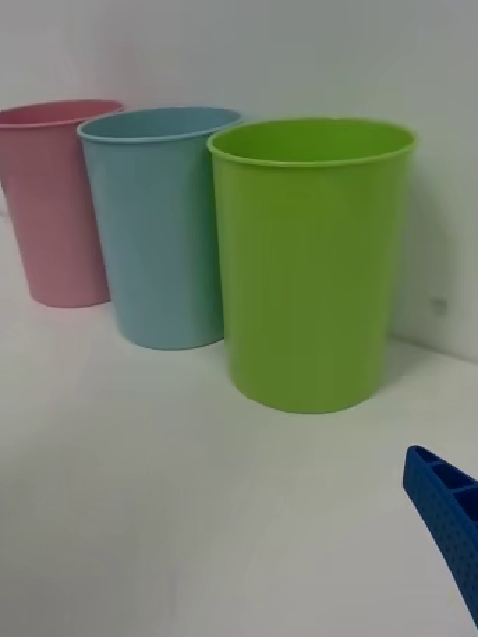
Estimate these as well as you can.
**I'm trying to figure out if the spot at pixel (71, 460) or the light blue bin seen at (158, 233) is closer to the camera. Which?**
the spot at pixel (71, 460)

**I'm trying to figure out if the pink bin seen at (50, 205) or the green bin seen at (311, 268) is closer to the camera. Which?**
the green bin

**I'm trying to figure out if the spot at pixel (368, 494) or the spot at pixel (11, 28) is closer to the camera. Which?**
the spot at pixel (368, 494)

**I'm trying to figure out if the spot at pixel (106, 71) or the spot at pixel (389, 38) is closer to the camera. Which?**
the spot at pixel (389, 38)

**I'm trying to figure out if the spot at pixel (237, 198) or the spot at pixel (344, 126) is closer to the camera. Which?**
the spot at pixel (237, 198)

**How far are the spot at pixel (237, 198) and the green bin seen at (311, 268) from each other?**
7.6 cm

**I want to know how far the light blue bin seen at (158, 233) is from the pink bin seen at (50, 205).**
16.5 cm

